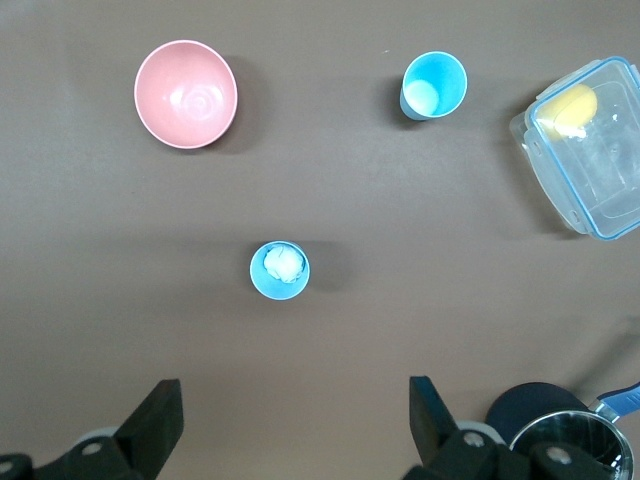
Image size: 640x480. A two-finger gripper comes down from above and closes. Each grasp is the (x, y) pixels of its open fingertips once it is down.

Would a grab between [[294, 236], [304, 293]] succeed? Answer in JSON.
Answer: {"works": true}

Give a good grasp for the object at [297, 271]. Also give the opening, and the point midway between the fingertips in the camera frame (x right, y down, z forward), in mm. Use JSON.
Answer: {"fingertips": [[298, 297], [299, 239]], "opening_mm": 86, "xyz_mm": [-34, 40, 564]}

